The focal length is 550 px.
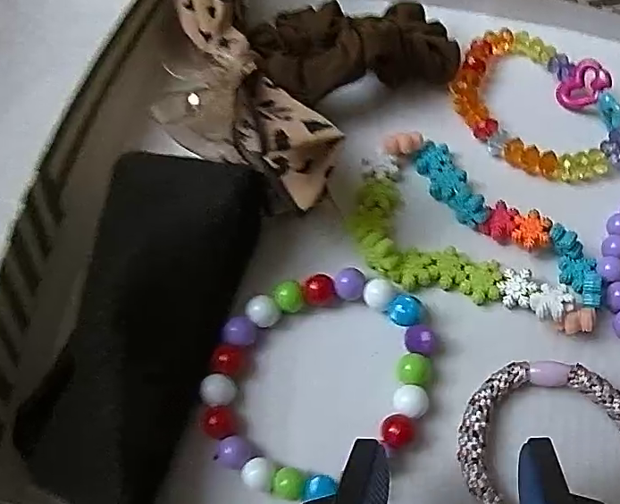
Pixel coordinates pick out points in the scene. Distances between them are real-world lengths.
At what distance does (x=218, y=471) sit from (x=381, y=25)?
0.151 metres

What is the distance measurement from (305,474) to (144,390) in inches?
1.98

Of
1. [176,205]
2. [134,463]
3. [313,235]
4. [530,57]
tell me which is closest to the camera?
[134,463]

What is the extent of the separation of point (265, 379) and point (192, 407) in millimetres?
24

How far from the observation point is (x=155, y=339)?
139 millimetres

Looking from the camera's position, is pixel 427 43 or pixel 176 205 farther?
pixel 427 43

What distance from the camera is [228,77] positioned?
18.9 cm

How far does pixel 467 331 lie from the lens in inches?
6.22

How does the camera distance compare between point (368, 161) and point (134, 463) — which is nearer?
point (134, 463)

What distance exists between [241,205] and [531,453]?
3.91 inches

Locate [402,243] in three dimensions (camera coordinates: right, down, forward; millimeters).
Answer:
(29, -3, 173)

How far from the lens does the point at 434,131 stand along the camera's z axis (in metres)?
0.190

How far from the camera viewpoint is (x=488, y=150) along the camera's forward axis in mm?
185

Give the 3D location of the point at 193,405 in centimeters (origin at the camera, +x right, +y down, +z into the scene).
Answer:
(-3.6, 4.3, 15.5)

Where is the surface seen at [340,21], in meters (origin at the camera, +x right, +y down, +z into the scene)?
(0.007, -0.084, 0.188)

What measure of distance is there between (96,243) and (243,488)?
0.264 ft

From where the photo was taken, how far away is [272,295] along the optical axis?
0.559ft

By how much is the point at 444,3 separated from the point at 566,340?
5.99 inches

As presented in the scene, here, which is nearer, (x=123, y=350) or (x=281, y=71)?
(x=123, y=350)

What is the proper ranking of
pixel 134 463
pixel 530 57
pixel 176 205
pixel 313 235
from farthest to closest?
pixel 530 57
pixel 313 235
pixel 176 205
pixel 134 463

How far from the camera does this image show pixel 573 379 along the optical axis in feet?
0.466

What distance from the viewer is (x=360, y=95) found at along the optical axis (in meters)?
0.200

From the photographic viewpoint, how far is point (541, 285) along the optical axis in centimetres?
15.6
